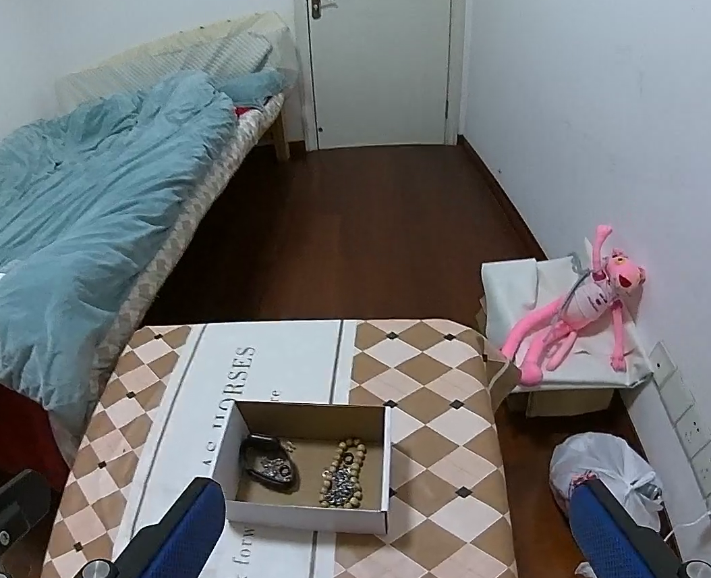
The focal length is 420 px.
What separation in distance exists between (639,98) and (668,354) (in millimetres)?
592

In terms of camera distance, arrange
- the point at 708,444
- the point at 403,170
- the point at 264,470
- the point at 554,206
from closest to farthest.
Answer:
the point at 264,470 < the point at 708,444 < the point at 554,206 < the point at 403,170

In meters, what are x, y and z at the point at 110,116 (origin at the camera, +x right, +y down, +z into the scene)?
(-1.175, -0.875, 1.629)

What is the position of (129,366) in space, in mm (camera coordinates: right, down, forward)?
(-366, 108, 593)

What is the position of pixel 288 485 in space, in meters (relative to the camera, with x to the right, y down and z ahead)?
(-0.078, 0.212, 0.419)

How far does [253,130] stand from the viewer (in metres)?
1.618

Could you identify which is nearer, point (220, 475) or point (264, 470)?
point (220, 475)

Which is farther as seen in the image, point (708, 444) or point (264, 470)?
point (708, 444)

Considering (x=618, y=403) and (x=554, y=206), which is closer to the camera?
(x=618, y=403)

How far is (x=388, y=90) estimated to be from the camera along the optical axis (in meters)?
2.294

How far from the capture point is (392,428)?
1.575 ft

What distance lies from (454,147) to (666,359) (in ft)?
6.881

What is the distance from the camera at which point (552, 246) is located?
131.9 centimetres

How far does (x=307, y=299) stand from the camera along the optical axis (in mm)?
1405

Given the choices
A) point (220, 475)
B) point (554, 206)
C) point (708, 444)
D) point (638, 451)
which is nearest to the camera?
point (220, 475)

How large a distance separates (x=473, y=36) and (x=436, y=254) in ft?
4.538

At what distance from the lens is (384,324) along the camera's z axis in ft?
2.039

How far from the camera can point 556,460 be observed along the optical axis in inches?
30.80

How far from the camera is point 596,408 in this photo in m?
0.867

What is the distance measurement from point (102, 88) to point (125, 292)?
2.111 meters

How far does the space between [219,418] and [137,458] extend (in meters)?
0.129

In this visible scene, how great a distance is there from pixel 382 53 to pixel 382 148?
617 millimetres

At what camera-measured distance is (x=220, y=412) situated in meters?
0.516
